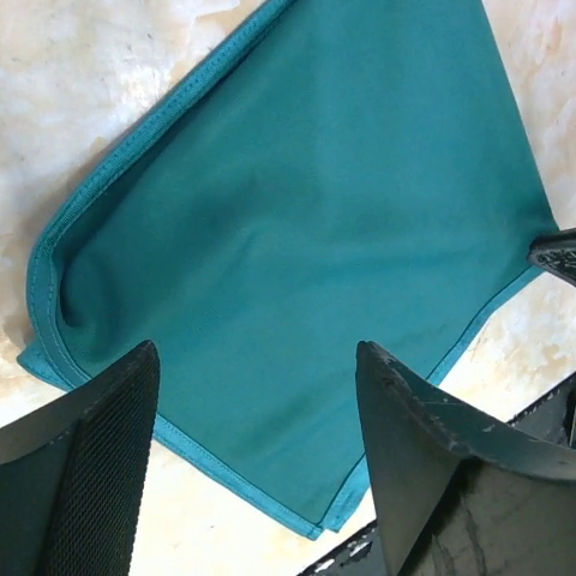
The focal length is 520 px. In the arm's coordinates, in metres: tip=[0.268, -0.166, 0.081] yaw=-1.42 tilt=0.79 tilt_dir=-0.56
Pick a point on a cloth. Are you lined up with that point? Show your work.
Cloth: at (307, 216)
Where the gripper would land if it went straight down: (165, 296)
Error right in the picture ≈ 0.070 m
Error up in the picture ≈ 0.025 m
Picture right, in the arm's axes = (cos(yaw), sin(yaw)) = (cos(-1.42), sin(-1.42)) = (0.150, -0.989)
Picture up, in the arm's axes = (-sin(yaw), cos(yaw)) = (0.989, 0.150)
Move = error right * picture right + error up * picture up = 0.070 * (0.150, -0.989) + 0.025 * (0.989, 0.150) = (0.035, -0.065) m
Goal = tip + move = (0.268, -0.166) + (0.035, -0.065) = (0.303, -0.231) m
Distance to move = sqrt(0.035^2 + (-0.065)^2) = 0.074 m
Lined up (within 0.02 m)? 0.074 >= 0.02, so no
